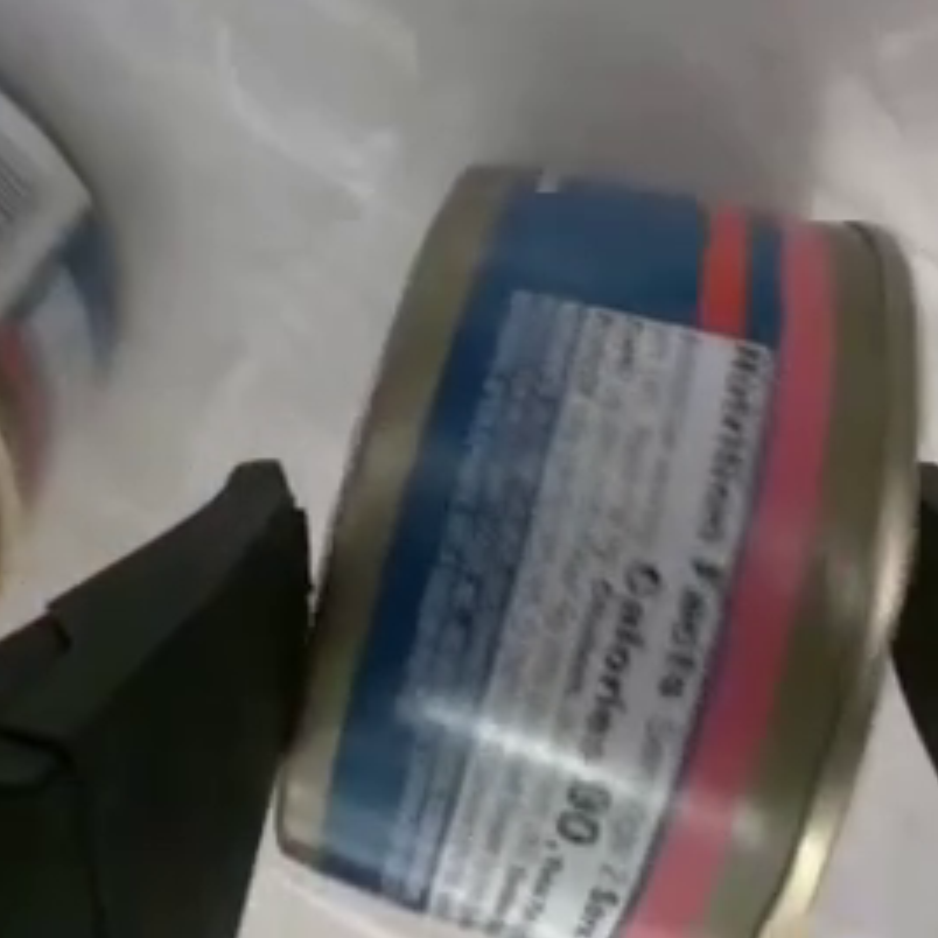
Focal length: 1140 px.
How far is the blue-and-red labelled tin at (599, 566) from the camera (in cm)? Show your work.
Physical size ~ 4.6 cm
Edges: (336, 508), (890, 631)
Apparent size = sqrt((890 - 336)**2 + (631 - 508)**2) = 567 px
Distance from the camera = focal length * physical size / apparent size = 1140 * 4.6 / 567 = 9.2 cm
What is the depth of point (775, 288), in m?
0.102
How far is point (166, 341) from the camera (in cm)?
17.6
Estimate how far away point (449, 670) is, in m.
0.092
